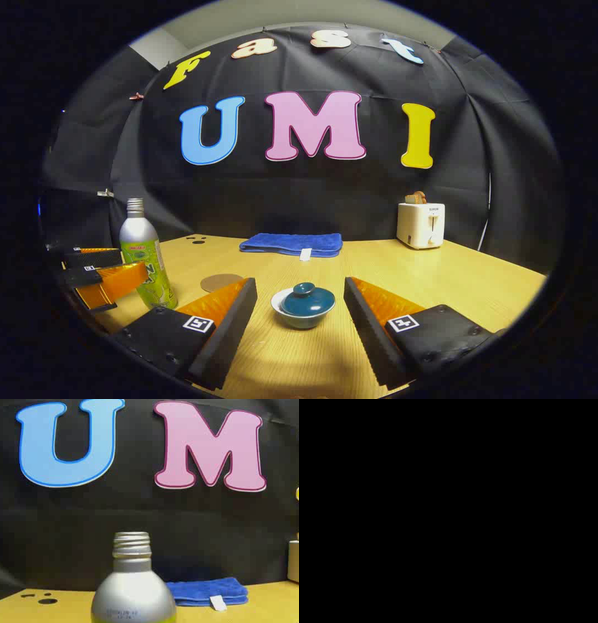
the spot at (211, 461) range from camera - 0.62 m
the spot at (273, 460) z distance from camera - 0.66 m
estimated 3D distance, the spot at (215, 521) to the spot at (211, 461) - 0.19 m
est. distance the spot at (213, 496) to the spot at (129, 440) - 0.29 m
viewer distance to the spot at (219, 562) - 0.65 m
